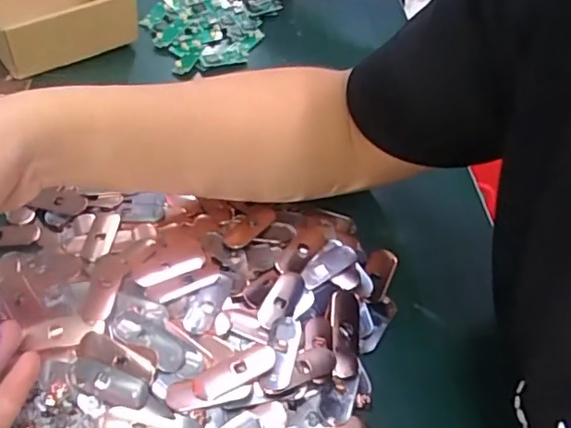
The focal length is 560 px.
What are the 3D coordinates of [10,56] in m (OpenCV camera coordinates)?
(-0.246, -0.140, 0.482)

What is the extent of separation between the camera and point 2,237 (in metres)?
0.377

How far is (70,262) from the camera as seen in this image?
1.205ft

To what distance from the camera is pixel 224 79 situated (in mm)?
374

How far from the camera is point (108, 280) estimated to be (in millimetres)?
356

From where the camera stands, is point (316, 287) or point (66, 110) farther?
point (316, 287)

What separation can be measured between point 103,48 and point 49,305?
0.291 m

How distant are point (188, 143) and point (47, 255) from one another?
130mm

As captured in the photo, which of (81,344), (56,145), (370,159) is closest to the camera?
(56,145)

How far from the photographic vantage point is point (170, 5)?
61.2 centimetres

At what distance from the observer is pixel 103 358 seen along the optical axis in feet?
1.047

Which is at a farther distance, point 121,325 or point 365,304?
point 365,304

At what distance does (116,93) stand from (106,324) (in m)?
0.138

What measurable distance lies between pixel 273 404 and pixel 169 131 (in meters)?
0.171

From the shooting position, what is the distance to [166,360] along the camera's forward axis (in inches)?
12.74

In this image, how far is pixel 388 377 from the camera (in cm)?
35.4

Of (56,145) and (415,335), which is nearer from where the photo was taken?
(56,145)

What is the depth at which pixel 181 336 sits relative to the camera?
33.2 centimetres

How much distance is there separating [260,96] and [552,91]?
0.175 metres

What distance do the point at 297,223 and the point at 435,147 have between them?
0.116m

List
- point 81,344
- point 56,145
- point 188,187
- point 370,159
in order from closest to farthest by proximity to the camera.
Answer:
point 56,145 → point 81,344 → point 188,187 → point 370,159

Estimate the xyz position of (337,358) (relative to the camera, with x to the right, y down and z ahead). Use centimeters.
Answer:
(3.1, 8.9, 34.7)

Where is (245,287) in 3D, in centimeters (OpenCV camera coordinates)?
(-2.8, 4.9, 37.5)
